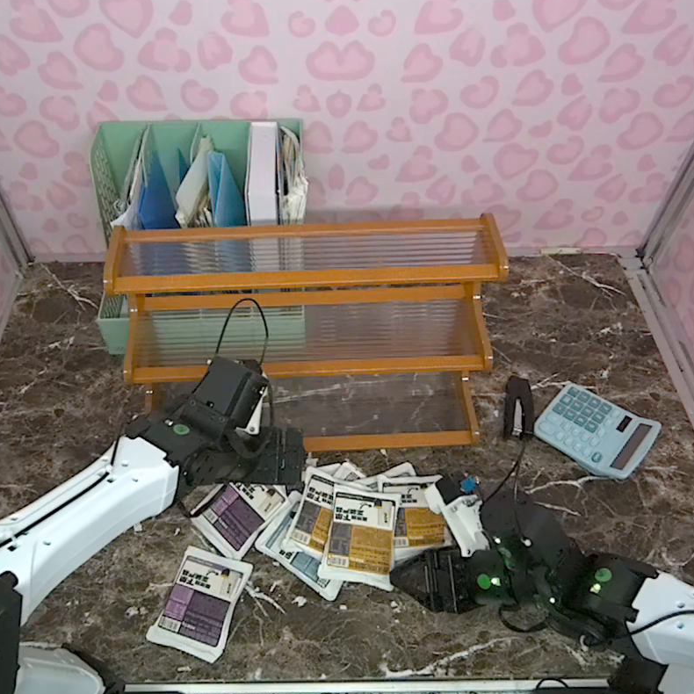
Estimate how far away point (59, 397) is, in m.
1.05
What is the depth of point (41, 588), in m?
0.47
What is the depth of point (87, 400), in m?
1.05
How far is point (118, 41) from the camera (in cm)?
96.3
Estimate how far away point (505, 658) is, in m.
0.80
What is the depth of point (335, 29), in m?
0.96
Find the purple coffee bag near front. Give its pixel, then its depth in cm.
(198, 610), 82.8 cm
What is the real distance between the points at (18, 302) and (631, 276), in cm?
112.6
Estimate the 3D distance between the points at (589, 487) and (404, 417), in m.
0.28
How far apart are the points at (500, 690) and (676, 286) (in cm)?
79.8
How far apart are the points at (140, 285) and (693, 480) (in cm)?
82.2
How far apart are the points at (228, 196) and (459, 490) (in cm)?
52.2
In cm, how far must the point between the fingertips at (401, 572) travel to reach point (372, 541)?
5.2
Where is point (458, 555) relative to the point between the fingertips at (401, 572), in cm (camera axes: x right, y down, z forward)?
5.2, -4.9, -7.7
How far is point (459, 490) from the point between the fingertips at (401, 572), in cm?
13.5
